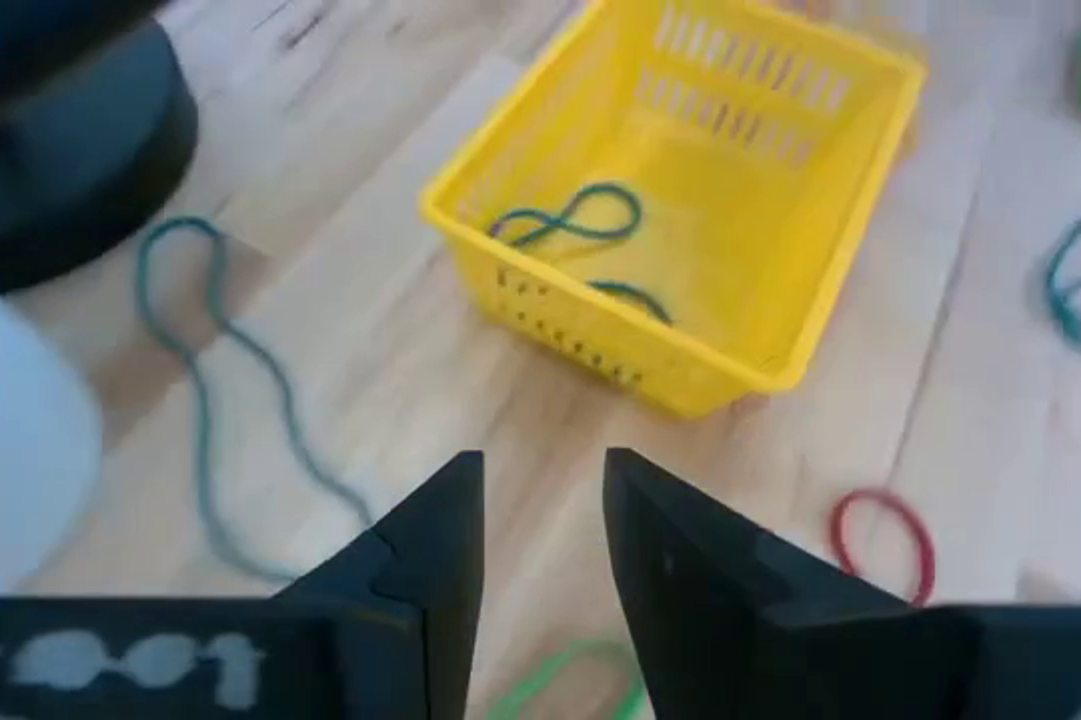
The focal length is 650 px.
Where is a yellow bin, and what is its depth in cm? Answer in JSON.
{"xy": [715, 103], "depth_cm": 26.9}
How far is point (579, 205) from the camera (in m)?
0.258
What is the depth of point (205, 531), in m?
0.194
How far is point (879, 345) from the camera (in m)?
0.236
